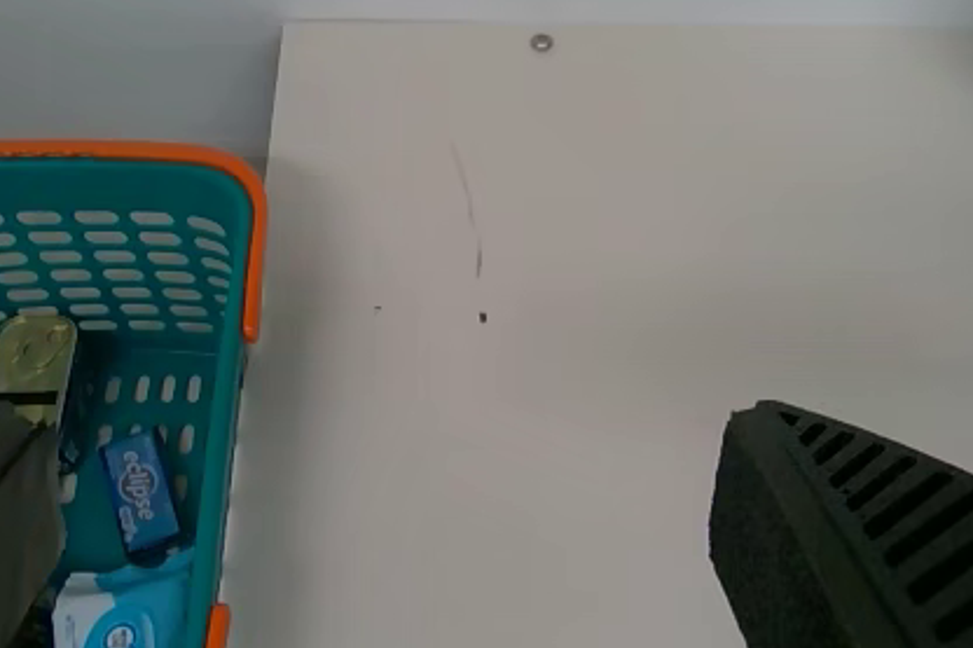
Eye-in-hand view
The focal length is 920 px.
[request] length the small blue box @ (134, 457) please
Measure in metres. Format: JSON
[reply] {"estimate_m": 0.083}
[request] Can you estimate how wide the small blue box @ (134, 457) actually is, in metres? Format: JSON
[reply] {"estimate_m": 0.035}
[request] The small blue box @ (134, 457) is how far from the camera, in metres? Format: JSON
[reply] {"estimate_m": 0.584}
